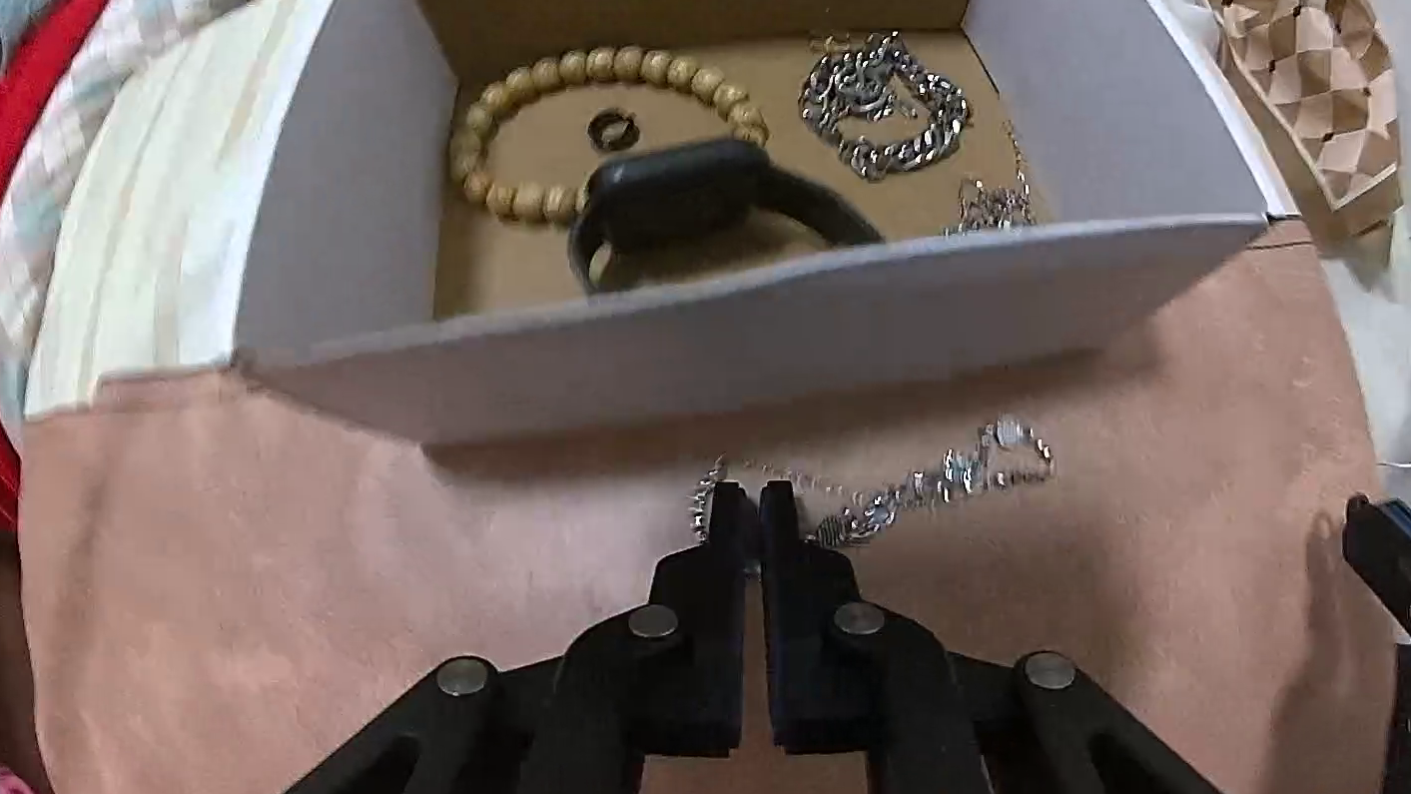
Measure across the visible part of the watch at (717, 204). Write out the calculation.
Physical size ≈ 5.5 cm
Edges: (568, 231), (825, 185)
Size in pixels = √((825 - 568)² + (231 - 185)²) = 261 px
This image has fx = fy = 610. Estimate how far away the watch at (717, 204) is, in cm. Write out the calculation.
Distance = focal length × physical size / size in pixels = 610 × 5.5 / 261 = 12.9 cm
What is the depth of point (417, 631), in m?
0.12
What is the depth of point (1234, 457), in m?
0.13
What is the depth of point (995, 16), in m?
0.15
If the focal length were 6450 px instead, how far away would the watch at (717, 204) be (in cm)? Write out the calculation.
Distance = focal length × physical size / size in pixels = 6450 × 5.5 / 261 = 135.9 cm
